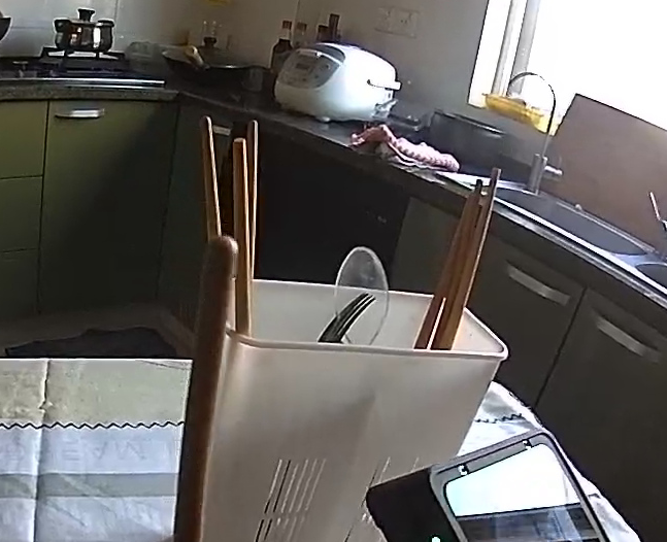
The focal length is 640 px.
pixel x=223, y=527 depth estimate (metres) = 0.290
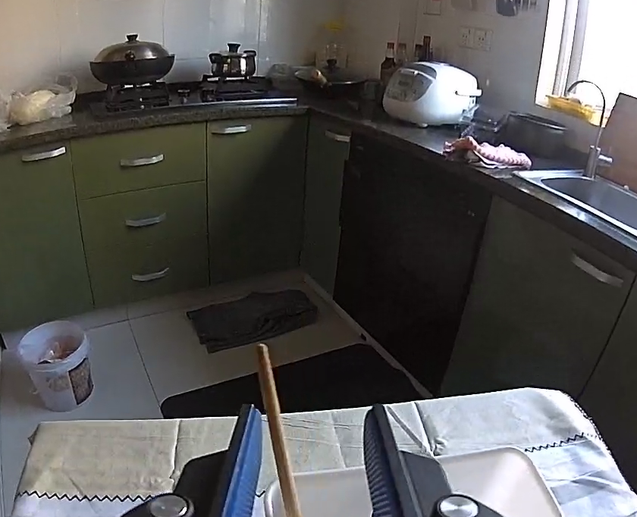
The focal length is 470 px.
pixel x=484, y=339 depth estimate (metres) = 1.156
